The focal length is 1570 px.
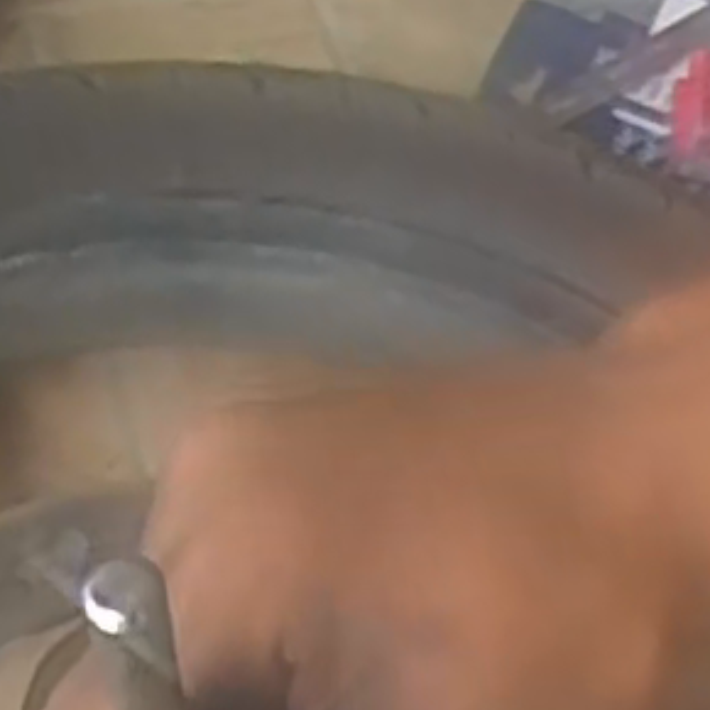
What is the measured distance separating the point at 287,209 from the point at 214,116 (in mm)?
33

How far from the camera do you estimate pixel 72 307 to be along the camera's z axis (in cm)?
42.2

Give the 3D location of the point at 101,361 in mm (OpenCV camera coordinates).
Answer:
(-72, 2, 443)

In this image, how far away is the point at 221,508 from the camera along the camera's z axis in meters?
0.248

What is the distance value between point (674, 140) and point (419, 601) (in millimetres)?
329

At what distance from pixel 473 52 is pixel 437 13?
0.023 meters

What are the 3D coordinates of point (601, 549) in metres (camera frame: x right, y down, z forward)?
(0.038, 0.030, 0.245)

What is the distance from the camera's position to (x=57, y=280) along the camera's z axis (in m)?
0.412

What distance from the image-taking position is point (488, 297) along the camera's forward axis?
414 mm

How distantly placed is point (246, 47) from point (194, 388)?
0.154 metres

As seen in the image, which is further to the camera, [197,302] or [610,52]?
[610,52]

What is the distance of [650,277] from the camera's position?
418mm

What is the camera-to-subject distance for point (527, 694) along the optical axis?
0.238 metres

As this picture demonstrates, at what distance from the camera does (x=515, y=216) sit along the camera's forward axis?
1.387ft

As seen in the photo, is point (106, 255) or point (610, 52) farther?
point (610, 52)

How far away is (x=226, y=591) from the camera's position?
23.9 centimetres

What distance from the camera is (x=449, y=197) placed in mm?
423

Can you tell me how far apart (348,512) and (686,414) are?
0.201ft

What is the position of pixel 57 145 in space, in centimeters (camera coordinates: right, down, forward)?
(-7.9, -5.5, 41.1)

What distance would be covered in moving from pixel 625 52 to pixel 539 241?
0.160m
